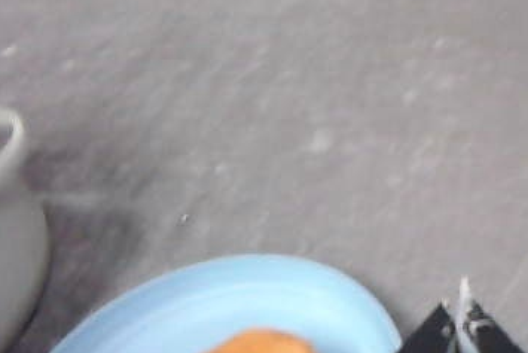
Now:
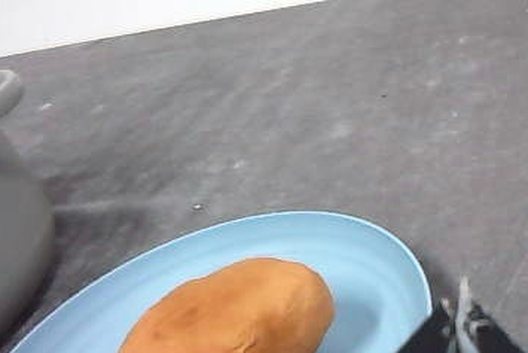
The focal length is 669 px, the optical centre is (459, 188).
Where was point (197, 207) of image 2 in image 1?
[183, 219]
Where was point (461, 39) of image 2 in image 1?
[438, 41]
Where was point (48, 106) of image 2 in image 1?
[13, 50]
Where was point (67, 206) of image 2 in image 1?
[52, 194]
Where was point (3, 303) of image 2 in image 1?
[11, 325]
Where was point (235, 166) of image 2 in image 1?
[217, 169]
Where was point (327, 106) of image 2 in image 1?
[306, 107]
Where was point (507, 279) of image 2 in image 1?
hidden
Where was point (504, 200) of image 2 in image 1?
[471, 255]
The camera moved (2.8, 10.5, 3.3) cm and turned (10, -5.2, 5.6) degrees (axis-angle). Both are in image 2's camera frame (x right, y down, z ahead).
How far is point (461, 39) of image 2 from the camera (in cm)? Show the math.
Same point in image 1: (438, 41)
Lens distortion: small
Corrected for the turn = (438, 41) rotated by (-10, 5.2, -5.6) degrees = (490, 160)
Disparity in y = 160 − 39 = 121 px
Pixels from centre = 160 − 188 = -28 px
Depth = (focal length × move down − pixels from centre × move ahead) ÷ disparity = (669 × 10.5 − (-28) × 3.3) ÷ 121 = (7024.5 − (-92.4)) ÷ 121 = 7116.9 ÷ 121 = 58.8 cm
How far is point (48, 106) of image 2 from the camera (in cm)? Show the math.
Same point in image 1: (13, 50)
Lens distortion: small
Corrected for the turn = (13, 50) rotated by (-10, 5.2, -5.6) degrees = (97, 211)
Disparity in y = 211 − 106 = 105 px
Pixels from centre = 211 − 188 = 23 px
Depth = (focal length × move down − pixels from centre × move ahead) ÷ disparity = (669 × 10.5 − 23 × 3.3) ÷ 105 = (7024.5 − 75.9) ÷ 105 = 6948.6 ÷ 105 = 66.2 cm
